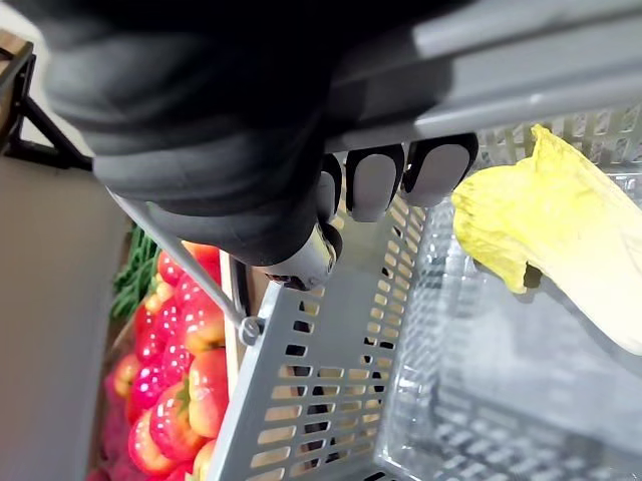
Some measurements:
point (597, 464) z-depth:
20.5 cm
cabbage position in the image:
(562, 230)
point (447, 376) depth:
28.3 cm
